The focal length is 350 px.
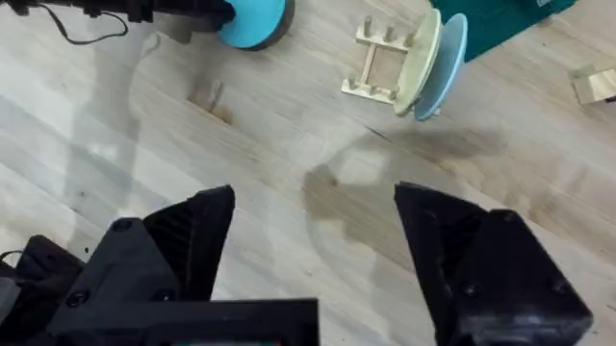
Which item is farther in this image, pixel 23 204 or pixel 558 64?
pixel 23 204

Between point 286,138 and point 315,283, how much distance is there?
0.200 metres

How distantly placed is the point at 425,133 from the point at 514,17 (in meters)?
0.173

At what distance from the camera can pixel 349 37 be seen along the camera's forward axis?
45.9 centimetres

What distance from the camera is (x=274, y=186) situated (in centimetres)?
47.9

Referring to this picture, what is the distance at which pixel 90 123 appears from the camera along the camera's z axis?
0.511 meters

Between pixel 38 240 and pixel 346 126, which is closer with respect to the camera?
pixel 346 126

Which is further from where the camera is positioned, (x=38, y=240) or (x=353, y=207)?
(x=38, y=240)

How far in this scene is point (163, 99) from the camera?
1.624 feet

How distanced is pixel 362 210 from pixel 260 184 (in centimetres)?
14.2

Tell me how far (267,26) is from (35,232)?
1.519 ft

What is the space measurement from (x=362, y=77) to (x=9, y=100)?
20.62 inches

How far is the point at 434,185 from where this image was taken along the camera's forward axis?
0.451 m

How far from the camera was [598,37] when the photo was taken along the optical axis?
0.420m

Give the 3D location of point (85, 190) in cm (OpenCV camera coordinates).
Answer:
(-33.4, 3.4, 51.7)

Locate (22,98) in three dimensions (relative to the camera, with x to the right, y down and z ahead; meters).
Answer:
(-0.431, -0.104, 0.523)

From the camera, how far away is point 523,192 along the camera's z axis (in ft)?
1.436

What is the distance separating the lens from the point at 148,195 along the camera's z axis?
0.504m

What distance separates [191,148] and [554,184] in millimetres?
474

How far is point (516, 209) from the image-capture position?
440 millimetres

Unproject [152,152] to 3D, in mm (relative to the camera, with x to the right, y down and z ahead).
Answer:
(-227, -22, 500)
